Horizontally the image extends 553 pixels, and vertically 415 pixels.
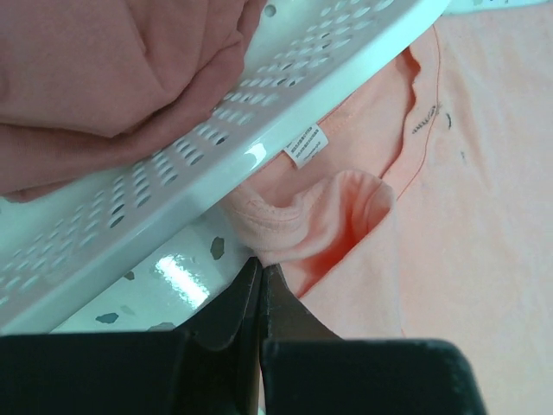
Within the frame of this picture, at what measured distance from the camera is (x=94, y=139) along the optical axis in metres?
0.141

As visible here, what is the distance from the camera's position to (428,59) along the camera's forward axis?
0.669 feet

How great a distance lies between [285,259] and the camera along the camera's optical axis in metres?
0.148

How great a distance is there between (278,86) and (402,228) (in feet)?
0.474

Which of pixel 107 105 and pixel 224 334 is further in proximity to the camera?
pixel 107 105

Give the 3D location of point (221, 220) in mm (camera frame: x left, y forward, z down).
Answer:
(35, 195, 6)

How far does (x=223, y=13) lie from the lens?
0.142 metres

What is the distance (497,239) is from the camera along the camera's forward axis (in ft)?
0.861

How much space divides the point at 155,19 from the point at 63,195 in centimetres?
9.2

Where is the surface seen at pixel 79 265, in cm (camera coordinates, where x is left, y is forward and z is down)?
(5.9, 9.8, 1.6)

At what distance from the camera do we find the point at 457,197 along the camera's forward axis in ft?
0.789

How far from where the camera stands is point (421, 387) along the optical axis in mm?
30

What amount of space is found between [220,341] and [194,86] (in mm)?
118

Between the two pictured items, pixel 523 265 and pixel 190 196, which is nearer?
pixel 190 196

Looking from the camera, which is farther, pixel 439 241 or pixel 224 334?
pixel 439 241

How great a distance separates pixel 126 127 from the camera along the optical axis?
13.4 cm

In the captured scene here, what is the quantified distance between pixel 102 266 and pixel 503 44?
271 mm
